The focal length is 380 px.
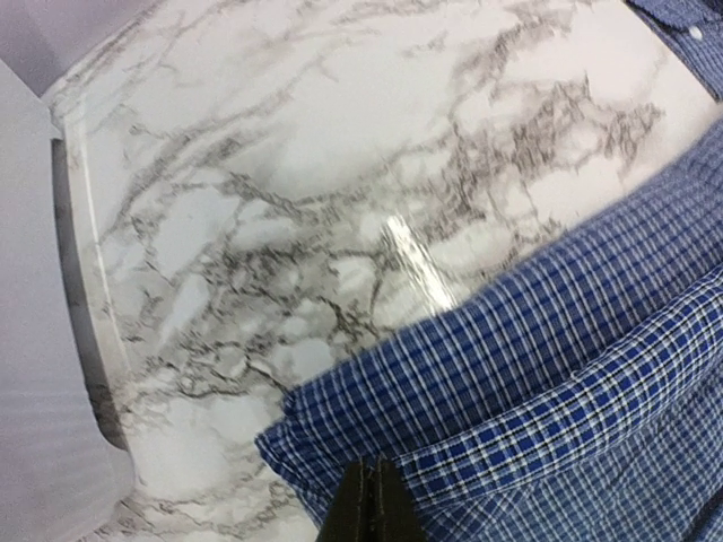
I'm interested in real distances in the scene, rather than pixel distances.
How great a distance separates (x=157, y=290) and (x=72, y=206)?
0.355 feet

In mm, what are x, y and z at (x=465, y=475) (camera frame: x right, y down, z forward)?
(29, 59, 101)

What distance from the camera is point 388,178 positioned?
18.1 cm

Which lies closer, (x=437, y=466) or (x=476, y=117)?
(x=437, y=466)

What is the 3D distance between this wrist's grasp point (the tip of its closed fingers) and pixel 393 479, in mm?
16

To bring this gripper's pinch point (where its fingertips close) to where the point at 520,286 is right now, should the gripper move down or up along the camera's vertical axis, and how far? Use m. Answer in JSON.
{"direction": "up", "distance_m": 0.050}

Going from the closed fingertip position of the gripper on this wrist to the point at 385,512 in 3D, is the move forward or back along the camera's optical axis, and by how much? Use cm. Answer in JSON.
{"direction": "back", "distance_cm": 2.6}

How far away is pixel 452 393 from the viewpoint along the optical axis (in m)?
0.140

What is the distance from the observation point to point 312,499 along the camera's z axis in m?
0.149

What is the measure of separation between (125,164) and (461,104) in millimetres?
208

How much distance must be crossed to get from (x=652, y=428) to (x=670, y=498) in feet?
0.128

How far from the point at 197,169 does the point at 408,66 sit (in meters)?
0.134

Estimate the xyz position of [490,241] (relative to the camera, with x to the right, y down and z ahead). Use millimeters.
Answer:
(56, -17, 170)

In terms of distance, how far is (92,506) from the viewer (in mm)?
118

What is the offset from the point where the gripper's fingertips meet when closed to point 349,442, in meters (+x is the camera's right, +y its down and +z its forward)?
(-0.008, 0.011, 0.047)

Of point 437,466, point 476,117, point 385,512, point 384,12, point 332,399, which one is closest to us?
point 385,512

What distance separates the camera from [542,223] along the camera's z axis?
169 mm

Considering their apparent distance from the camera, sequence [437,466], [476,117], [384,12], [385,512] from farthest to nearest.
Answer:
[384,12], [476,117], [437,466], [385,512]

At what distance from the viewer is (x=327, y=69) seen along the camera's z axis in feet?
0.657

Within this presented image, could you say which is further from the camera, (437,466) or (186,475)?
(186,475)

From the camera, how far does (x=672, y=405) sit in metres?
0.136

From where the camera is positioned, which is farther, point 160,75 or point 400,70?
point 160,75

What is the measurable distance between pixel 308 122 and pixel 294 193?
43mm

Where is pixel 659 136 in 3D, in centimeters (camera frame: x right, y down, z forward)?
(17.4, -8.5, 17.1)

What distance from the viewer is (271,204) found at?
18.5 centimetres

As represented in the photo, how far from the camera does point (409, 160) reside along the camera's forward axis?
0.182 m

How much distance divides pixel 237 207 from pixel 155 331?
0.079m
